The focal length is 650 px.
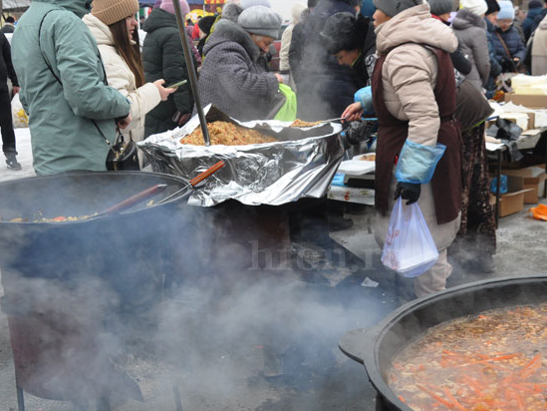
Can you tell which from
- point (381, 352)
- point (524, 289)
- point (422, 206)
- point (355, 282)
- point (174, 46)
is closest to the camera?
point (381, 352)

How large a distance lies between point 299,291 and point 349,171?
1.01 metres

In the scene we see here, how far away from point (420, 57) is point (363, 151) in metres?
2.88

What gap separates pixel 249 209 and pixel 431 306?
2.00m

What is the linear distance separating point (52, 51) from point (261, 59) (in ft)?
7.93

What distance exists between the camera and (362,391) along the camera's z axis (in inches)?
138

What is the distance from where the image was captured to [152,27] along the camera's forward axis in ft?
21.1

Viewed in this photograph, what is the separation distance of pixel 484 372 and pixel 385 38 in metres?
2.23

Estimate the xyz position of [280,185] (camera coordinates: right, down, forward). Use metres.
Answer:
(0.04, -0.12, 3.72)

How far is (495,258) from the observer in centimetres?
531

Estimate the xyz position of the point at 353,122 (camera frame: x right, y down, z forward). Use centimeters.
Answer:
(54, -57, 435)

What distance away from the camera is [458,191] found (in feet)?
12.5

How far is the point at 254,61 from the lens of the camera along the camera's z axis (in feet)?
16.6

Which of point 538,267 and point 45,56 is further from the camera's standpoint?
point 538,267

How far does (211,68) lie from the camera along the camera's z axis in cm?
480

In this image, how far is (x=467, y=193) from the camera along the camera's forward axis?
471 cm

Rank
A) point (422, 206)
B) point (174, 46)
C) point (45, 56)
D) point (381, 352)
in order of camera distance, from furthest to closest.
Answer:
point (174, 46) > point (422, 206) > point (45, 56) > point (381, 352)

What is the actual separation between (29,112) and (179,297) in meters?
1.43

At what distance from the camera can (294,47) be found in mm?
6511

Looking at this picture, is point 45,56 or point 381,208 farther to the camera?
point 381,208

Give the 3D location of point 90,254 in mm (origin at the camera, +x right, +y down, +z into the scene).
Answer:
(-671, 180, 2444)

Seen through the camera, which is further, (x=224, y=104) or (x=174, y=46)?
(x=174, y=46)

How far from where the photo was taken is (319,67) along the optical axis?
5320 millimetres
